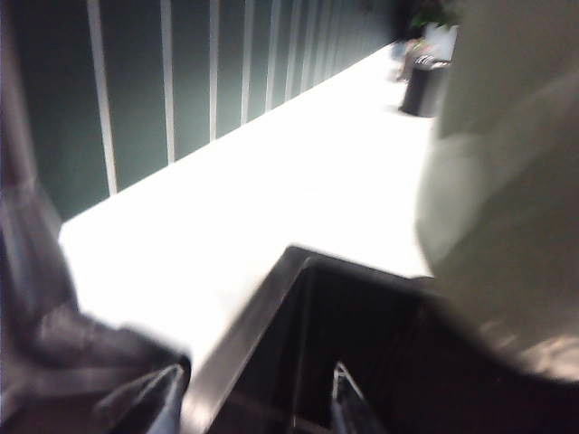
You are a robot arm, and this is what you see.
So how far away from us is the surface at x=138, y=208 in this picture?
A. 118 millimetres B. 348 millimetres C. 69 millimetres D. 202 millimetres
B. 348 millimetres
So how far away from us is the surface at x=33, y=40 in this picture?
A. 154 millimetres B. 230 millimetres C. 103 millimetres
B. 230 millimetres
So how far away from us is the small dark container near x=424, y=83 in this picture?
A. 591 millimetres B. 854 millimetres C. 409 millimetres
B. 854 millimetres
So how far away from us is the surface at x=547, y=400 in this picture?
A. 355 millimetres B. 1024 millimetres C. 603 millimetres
A. 355 millimetres
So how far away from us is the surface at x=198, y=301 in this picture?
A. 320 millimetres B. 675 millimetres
A. 320 millimetres
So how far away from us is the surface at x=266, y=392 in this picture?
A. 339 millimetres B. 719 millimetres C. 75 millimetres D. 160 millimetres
A. 339 millimetres
